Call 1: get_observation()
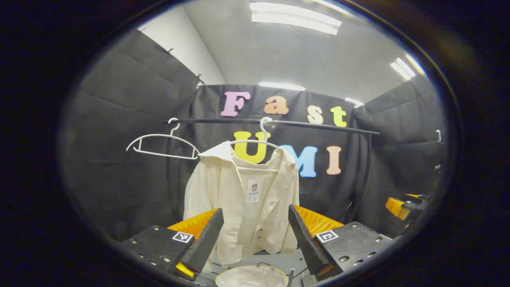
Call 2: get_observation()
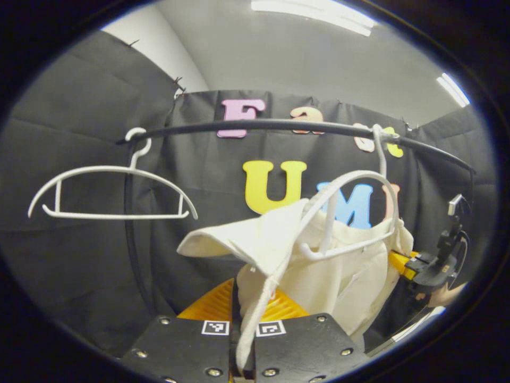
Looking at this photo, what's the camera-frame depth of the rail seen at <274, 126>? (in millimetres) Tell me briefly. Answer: It's about 229mm away.
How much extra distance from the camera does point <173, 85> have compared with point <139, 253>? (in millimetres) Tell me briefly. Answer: I'd say 288mm.
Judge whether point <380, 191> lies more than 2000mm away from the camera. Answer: No.
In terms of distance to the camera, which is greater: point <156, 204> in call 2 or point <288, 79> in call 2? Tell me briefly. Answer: Point <288, 79> in call 2 is more distant.
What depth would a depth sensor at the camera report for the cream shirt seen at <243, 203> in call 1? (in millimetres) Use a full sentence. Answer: The camera is 300mm from the cream shirt seen at <243, 203> in call 1.
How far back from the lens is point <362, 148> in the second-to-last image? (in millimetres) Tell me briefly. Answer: Maybe 847mm.
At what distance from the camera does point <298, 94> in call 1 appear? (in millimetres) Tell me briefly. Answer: I'd estimate 1269mm.
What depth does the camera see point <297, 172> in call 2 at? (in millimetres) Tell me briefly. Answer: Somewhere near 947mm.
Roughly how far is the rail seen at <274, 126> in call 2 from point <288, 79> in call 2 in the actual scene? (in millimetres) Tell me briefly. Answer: Approximately 2644mm.
